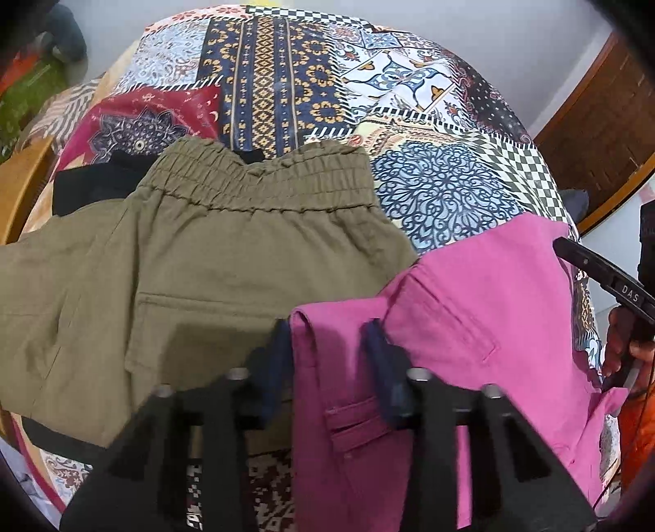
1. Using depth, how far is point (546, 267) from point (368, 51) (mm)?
410 mm.
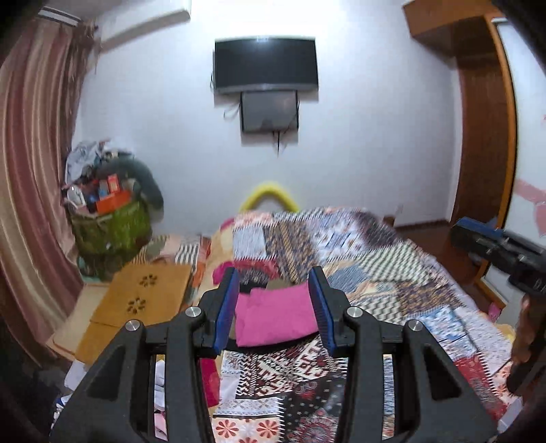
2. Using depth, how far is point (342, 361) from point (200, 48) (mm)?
1866 mm.
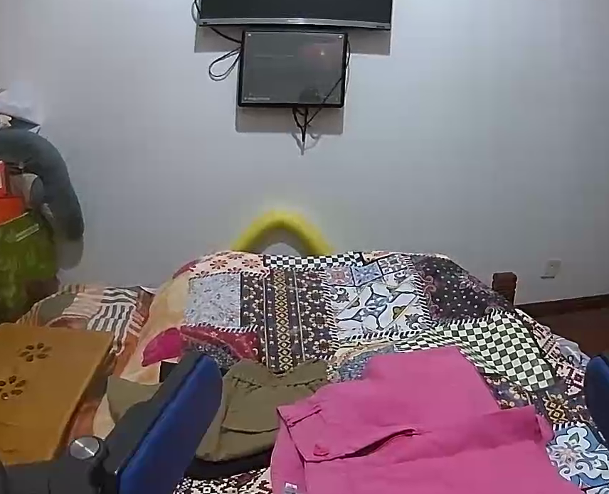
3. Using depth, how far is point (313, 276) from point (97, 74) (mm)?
1288 mm.
